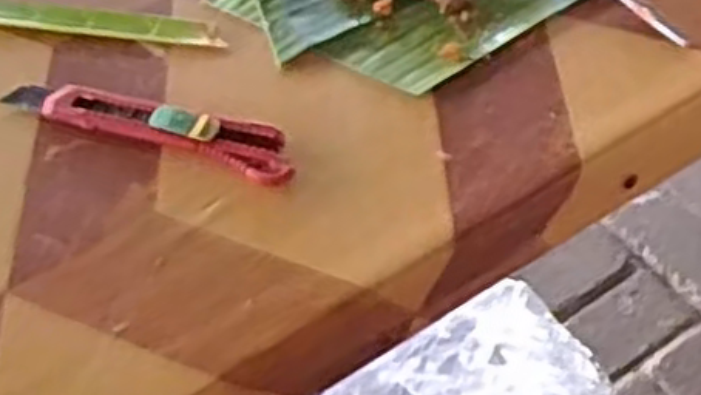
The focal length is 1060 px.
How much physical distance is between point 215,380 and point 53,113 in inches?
7.36

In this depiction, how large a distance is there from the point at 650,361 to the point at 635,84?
0.771 meters

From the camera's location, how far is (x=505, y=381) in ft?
3.178

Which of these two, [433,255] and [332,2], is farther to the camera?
[332,2]

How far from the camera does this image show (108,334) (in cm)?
48.2

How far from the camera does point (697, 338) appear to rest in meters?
1.267

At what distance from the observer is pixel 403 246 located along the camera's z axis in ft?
1.627

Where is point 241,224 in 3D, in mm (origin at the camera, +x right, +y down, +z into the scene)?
(-53, 13, 514)

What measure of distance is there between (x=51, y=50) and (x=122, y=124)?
0.277 ft

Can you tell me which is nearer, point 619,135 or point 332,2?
point 619,135

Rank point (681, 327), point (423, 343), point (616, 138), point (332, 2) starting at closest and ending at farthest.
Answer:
point (616, 138) < point (332, 2) < point (423, 343) < point (681, 327)

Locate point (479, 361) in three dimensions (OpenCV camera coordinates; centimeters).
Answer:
(12.0, 15.3, 97.8)

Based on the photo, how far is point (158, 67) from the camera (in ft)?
1.927

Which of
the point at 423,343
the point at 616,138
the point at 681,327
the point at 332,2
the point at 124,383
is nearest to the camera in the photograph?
the point at 124,383

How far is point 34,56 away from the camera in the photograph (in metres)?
0.601

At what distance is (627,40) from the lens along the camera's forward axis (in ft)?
1.881

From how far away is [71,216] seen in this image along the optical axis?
522 millimetres

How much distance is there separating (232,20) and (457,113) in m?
0.150

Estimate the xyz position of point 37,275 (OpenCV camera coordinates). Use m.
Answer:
(-0.147, 0.037, 0.504)

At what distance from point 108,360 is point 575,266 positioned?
94.9 centimetres

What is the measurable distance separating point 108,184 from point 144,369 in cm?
10.9

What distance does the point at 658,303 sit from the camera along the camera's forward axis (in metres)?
1.306

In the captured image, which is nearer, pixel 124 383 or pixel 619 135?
pixel 124 383
